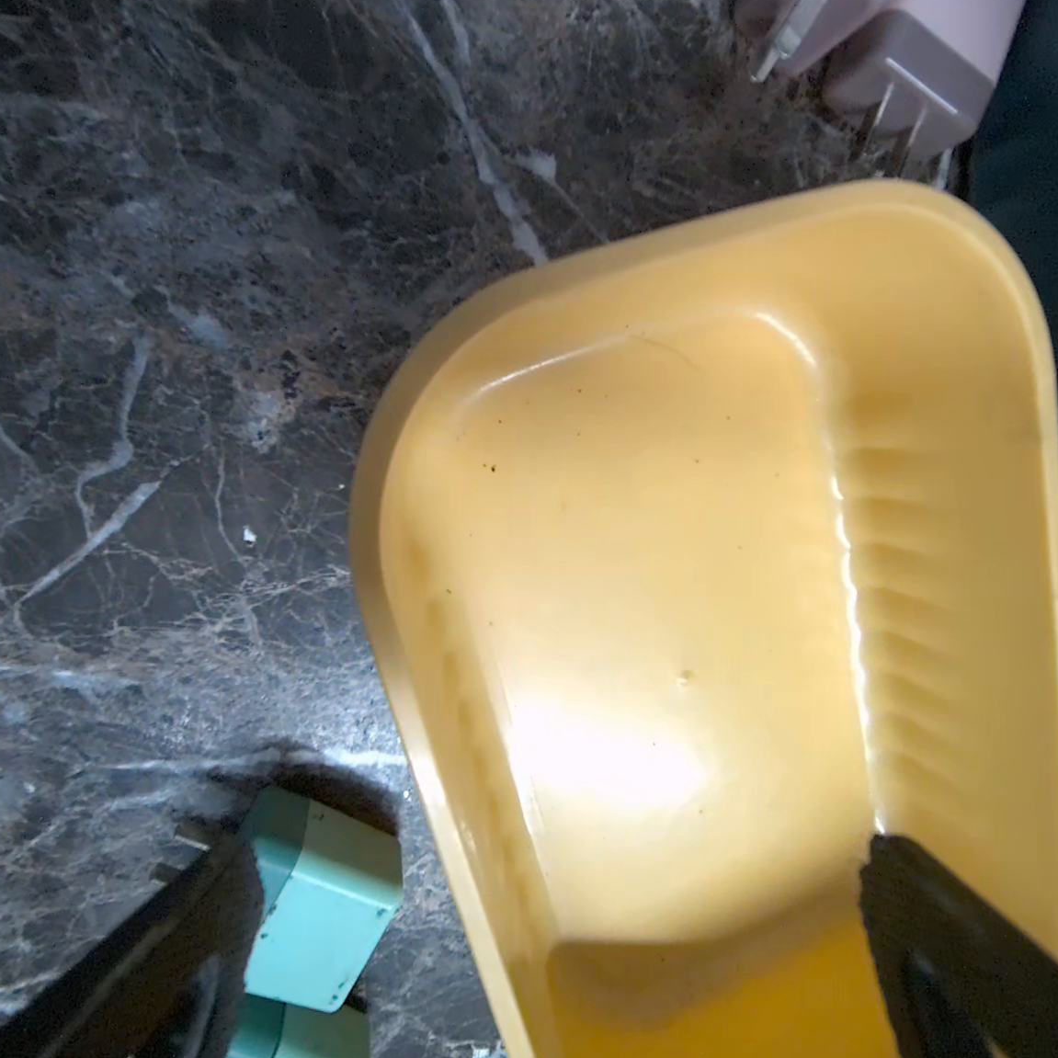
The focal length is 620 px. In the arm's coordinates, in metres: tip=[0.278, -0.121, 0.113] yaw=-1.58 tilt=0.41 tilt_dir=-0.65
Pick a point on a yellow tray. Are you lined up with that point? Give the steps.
Yellow tray: pixel (687, 598)
Spot straight below the gripper: (474, 654)
Error right in the image ≈ 0.069 m
Error up in the image ≈ 0.011 m
Image right, in the arm's axes = (cos(yaw), sin(yaw)) = (cos(-1.58), sin(-1.58)) = (-0.009, -1.000)
Image up, in the arm's axes = (-sin(yaw), cos(yaw)) = (1.000, -0.009)
Move = error right · image right + error up · image up = 0.069 · (-0.009, -1.000) + 0.011 · (1.000, -0.009) = (0.010, -0.069) m
New position = tip + move = (0.278, -0.121) + (0.010, -0.069) = (0.288, -0.190) m
Length of the move = √(0.010² + (-0.069)²) = 0.070 m
Lined up (within 0.02 m)? 0.070 ≥ 0.02, so no
